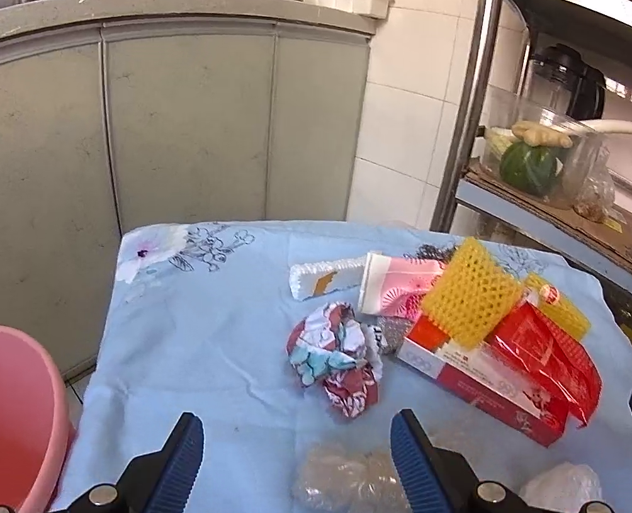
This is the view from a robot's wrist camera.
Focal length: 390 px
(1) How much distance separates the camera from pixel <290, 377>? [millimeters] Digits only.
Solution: 255
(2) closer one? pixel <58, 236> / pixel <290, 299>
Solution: pixel <290, 299>
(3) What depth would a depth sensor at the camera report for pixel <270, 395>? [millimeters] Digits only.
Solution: 240
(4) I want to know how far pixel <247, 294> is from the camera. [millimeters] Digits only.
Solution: 325
